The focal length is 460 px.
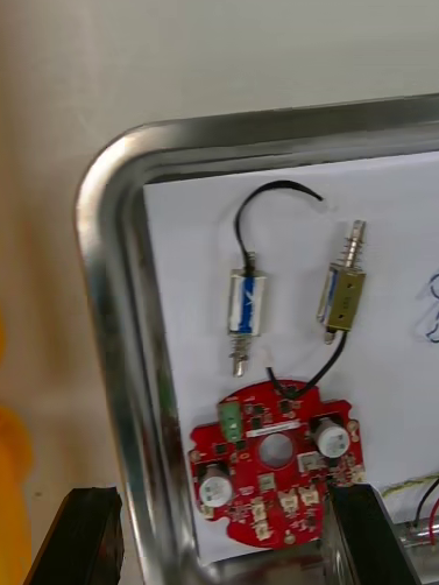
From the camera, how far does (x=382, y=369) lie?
244 mm

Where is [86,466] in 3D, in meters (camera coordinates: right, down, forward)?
(-0.069, 0.091, 0.240)

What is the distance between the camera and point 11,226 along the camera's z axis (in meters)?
0.209

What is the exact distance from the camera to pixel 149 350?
0.220 metres

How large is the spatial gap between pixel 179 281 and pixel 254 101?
0.295 ft

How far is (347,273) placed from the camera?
0.216 meters

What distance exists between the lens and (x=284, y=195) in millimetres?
216

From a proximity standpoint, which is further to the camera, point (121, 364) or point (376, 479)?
point (376, 479)

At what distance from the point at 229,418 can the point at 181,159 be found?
12.7cm

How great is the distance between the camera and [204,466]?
236mm

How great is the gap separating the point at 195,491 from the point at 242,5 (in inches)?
9.23

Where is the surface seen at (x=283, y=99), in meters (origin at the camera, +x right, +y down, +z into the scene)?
(0.030, -0.089, 0.208)

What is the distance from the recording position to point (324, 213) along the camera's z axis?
8.68 inches

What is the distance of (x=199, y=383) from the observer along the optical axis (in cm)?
23.4

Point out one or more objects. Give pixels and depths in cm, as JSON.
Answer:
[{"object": "metal tray", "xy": [113, 307], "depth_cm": 19.4}]

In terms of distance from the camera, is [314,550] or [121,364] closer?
[121,364]

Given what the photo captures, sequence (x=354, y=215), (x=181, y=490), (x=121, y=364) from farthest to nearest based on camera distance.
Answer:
(x=181, y=490) > (x=354, y=215) > (x=121, y=364)

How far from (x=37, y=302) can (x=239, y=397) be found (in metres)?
0.110
